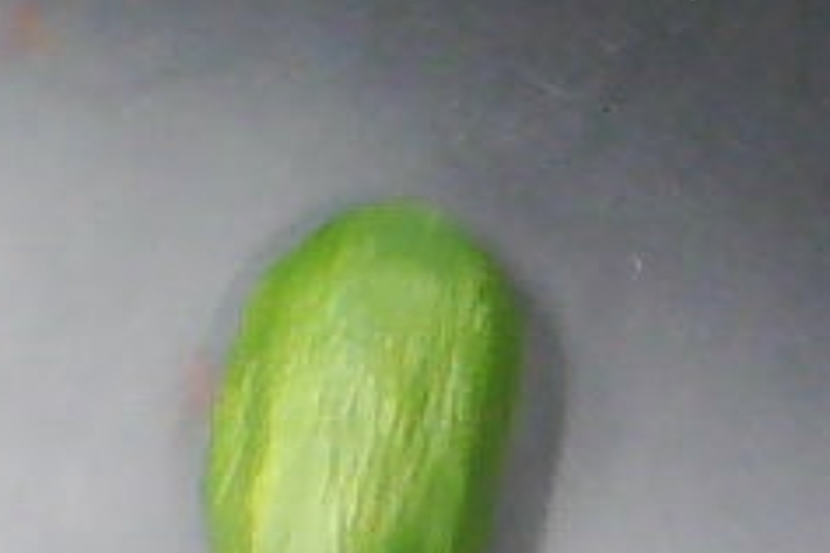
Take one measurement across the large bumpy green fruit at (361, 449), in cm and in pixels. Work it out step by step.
Real size: about 4.9 cm
Edge pixels: (216, 421), (494, 475)
Apparent size = sqrt((494 - 216)^2 + (475 - 421)^2) = 283 px
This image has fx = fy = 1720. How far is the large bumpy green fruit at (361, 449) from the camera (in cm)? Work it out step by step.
Depth = focal length * real size / apparent size = 1720 * 4.9 / 283 = 29.8 cm
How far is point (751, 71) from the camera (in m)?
0.323
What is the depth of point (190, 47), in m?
0.335
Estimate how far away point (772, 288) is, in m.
0.316
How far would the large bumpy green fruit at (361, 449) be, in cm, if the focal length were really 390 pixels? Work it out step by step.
Depth = focal length * real size / apparent size = 390 * 4.9 / 283 = 6.8 cm
